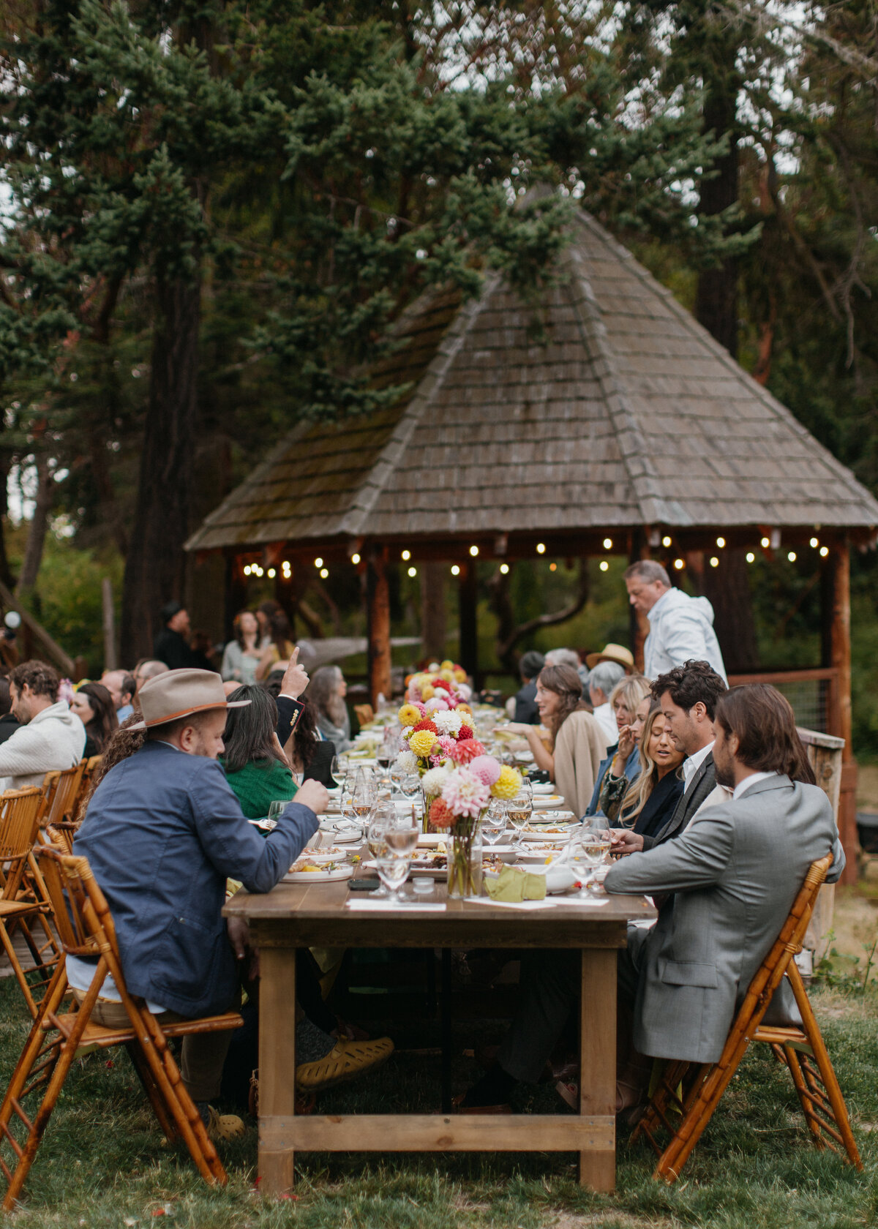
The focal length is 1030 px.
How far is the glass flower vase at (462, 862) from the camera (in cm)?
347.5
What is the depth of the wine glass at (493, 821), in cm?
407.8
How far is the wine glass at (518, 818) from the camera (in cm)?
403.9
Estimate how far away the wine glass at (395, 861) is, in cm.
338.1
